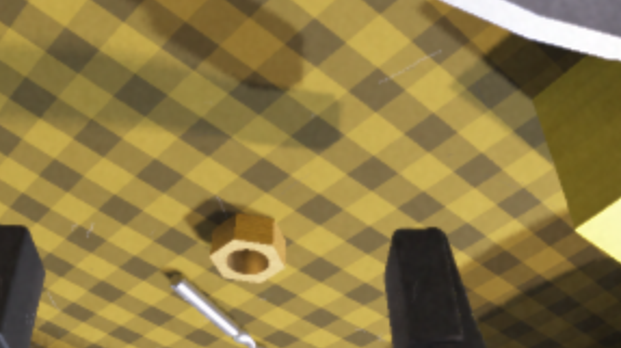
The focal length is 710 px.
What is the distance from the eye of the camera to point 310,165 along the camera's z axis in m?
0.158

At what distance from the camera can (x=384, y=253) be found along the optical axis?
0.182 meters

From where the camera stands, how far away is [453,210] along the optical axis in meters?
0.170

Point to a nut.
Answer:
(247, 236)

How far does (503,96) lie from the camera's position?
14.4 cm

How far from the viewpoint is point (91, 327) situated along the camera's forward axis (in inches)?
8.36

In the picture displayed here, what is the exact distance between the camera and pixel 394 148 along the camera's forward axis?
0.154 metres

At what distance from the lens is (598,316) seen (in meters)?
0.209
